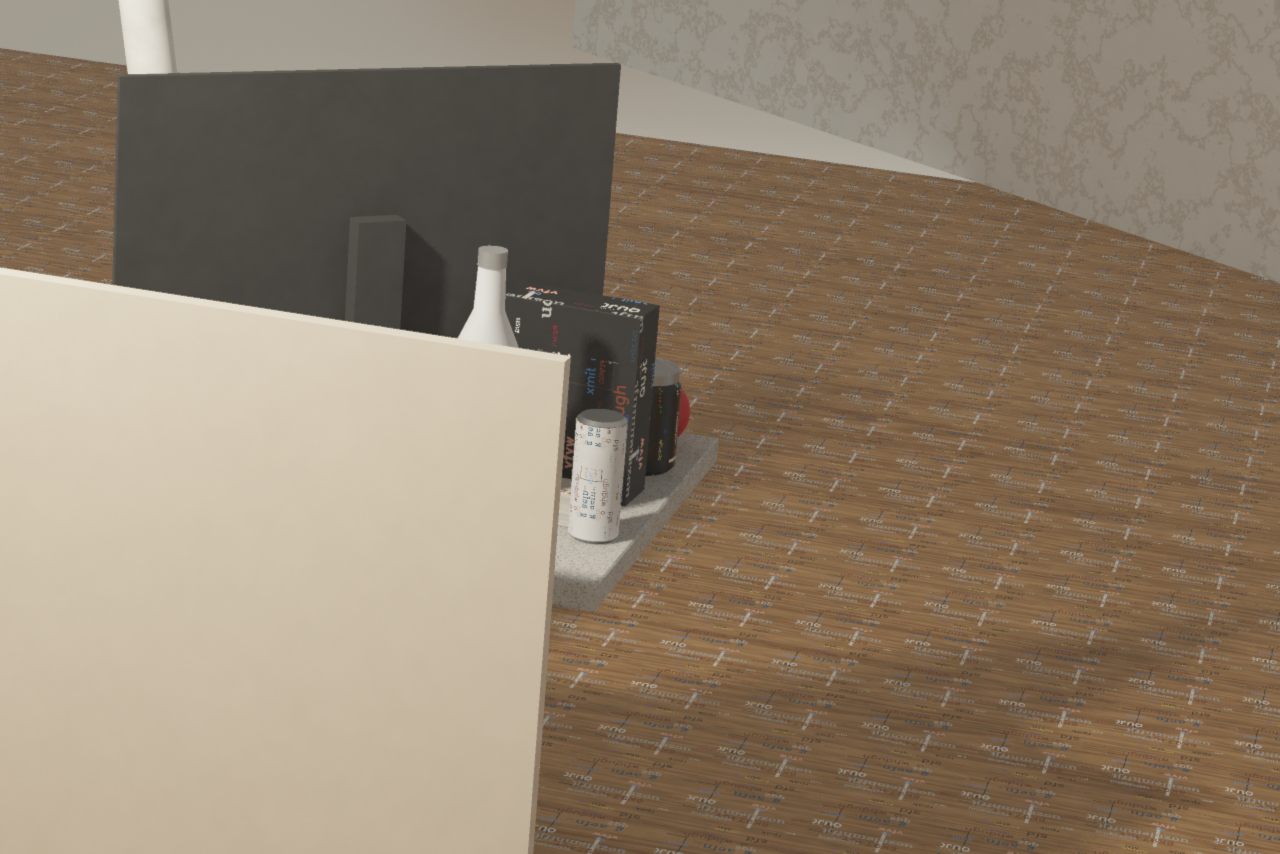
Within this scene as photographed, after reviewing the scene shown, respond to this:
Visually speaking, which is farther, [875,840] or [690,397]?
[690,397]

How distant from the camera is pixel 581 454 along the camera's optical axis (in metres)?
3.107

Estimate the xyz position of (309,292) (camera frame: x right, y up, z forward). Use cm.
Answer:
(-35.6, 14.5, 323.3)

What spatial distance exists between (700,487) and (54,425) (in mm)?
2510

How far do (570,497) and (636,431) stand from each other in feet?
0.410

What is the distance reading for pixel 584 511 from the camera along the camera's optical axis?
10.240 ft

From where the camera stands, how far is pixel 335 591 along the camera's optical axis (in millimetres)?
2847

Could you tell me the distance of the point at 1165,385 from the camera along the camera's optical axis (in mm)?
6121

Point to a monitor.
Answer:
(364, 186)

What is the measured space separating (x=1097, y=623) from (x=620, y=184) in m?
2.845

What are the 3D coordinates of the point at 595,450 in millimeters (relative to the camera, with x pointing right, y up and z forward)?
(-46, -24, 3098)

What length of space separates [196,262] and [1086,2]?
4550 mm

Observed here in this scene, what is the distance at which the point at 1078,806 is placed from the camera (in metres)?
4.149

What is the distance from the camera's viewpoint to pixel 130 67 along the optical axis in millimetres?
3380

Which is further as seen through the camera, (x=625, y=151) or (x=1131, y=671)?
(x=625, y=151)

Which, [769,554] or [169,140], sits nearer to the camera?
[169,140]

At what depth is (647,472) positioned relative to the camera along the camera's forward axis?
3.347 m

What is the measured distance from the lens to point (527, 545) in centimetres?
278.1
